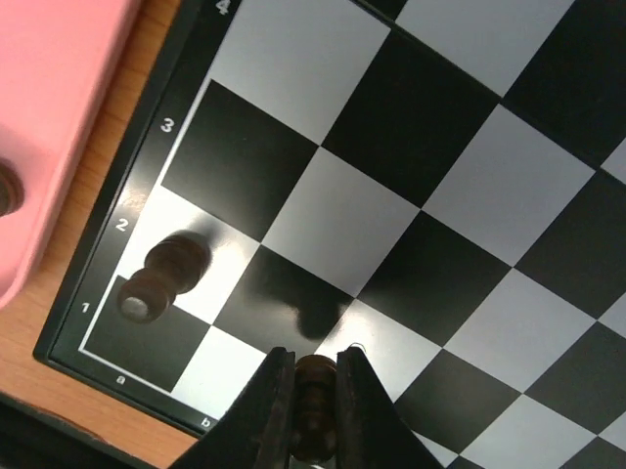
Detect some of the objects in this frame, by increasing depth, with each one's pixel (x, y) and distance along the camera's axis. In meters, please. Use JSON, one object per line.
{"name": "black and white chessboard", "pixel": [436, 189], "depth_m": 0.100}
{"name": "pink plastic tray", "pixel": [58, 58], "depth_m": 0.106}

